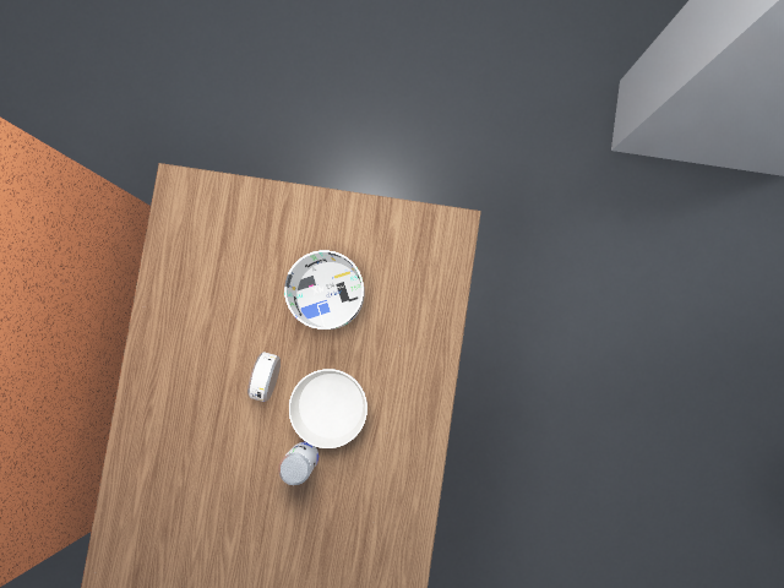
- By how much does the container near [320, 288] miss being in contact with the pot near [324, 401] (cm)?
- 7.0 centimeters
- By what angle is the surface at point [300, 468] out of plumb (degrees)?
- 88 degrees
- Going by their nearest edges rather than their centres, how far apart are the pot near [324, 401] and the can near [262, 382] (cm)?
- 4.0 centimeters
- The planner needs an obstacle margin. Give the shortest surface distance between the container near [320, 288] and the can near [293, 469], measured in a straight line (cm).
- 20.7 centimeters
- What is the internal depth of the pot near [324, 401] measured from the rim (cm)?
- 5.9 centimeters
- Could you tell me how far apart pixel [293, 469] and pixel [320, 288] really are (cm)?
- 33.8 centimeters
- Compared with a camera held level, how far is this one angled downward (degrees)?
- 85 degrees
